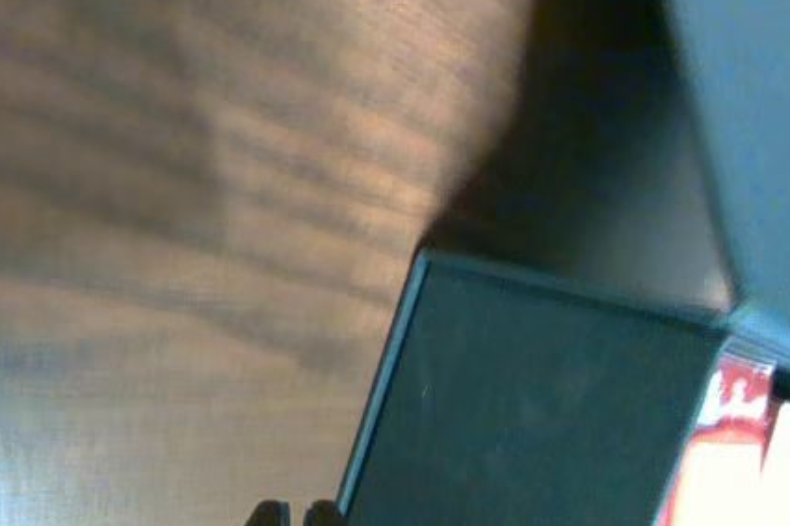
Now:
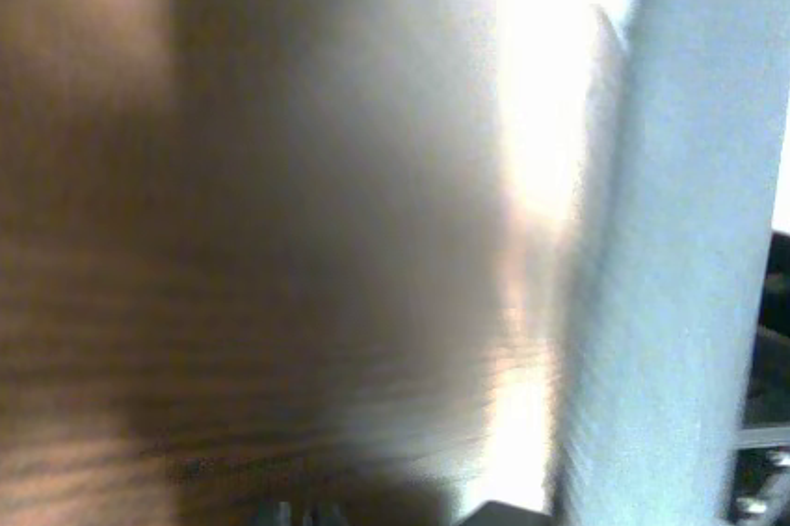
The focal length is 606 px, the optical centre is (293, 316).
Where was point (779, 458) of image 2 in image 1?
out of view
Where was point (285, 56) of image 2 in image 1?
out of view
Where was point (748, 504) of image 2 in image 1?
out of view
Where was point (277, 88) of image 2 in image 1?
out of view
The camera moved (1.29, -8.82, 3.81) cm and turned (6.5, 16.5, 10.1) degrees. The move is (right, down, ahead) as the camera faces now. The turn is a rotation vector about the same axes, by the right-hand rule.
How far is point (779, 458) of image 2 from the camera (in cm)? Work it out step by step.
In image 1: out of view, so can't triangulate
Depth ≈ 22.4 cm
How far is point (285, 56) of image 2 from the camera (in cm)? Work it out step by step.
In image 1: out of view, so can't triangulate
Depth ≈ 16.5 cm
